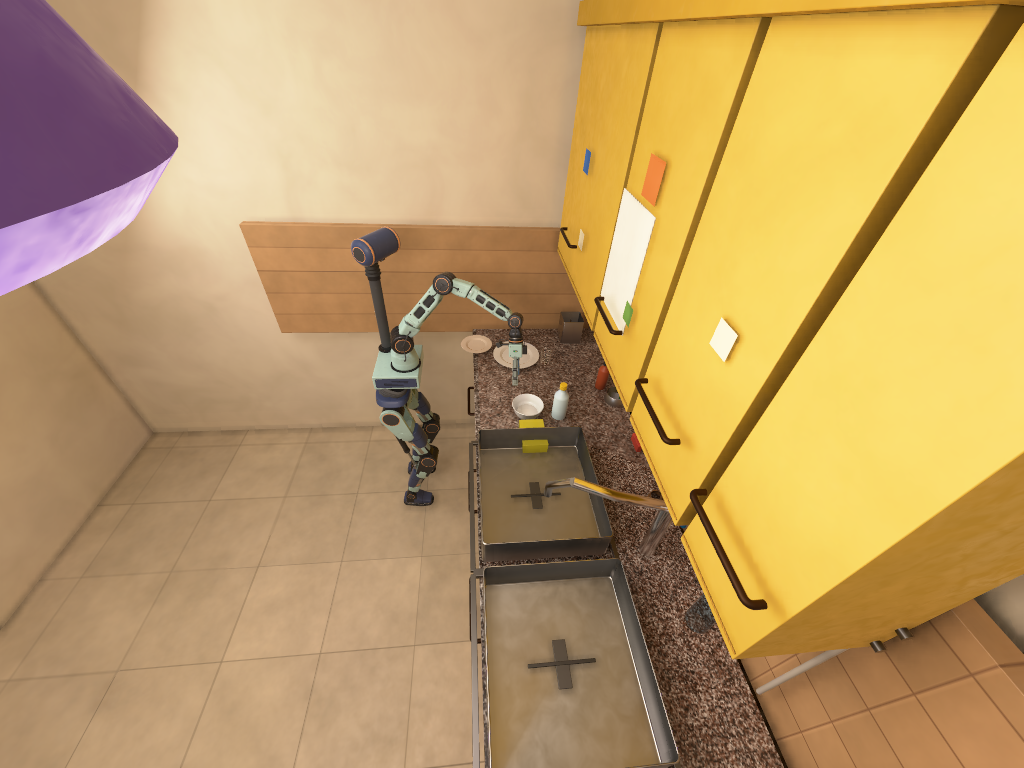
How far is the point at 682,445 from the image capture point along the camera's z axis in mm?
904

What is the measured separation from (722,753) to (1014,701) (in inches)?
26.84

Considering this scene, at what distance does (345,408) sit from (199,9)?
212.6cm

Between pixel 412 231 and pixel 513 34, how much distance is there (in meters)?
0.922

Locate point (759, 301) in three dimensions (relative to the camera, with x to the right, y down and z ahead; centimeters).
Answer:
(40.7, -13.6, 65.5)

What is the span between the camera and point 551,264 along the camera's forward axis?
2.211 meters

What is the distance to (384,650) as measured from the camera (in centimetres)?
195.8

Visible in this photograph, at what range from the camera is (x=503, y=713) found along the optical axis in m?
1.062

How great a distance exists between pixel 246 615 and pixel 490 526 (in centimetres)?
155.5

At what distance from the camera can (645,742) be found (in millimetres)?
1033

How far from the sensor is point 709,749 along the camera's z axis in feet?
3.389

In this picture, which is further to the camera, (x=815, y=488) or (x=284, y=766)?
(x=284, y=766)

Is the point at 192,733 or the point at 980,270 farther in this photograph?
the point at 192,733

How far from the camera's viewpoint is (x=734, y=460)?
72.5 centimetres

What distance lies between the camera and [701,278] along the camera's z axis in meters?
0.817

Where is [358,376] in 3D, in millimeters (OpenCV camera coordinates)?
(-1052, -51, 2726)

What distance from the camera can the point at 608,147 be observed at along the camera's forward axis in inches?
52.65

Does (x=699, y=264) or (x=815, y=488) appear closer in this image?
(x=815, y=488)

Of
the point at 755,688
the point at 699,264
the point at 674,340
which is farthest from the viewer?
the point at 755,688

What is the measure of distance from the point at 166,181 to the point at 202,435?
1.796 metres

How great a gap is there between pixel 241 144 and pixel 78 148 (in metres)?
2.100

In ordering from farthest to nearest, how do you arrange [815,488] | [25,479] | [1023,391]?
1. [25,479]
2. [815,488]
3. [1023,391]

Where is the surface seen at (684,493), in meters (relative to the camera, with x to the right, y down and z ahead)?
(0.390, 0.248, 0.900)
